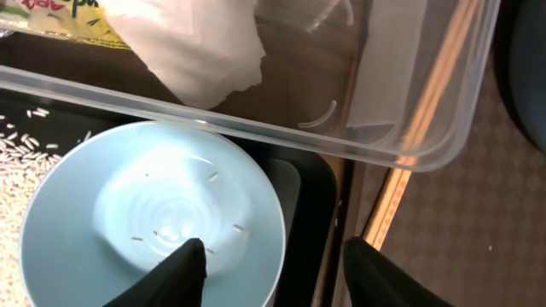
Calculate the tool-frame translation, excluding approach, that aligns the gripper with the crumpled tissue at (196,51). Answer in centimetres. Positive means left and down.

4, -6

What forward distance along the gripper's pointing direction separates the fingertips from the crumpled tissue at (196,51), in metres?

0.09

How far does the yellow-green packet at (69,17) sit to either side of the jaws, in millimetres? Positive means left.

114

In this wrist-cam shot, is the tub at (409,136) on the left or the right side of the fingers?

right

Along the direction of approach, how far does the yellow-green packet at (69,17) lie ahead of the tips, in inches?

4

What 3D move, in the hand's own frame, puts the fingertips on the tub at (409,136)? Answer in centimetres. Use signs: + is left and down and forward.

-6, -3, 4

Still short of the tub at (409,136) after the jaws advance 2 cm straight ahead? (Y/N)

Y.

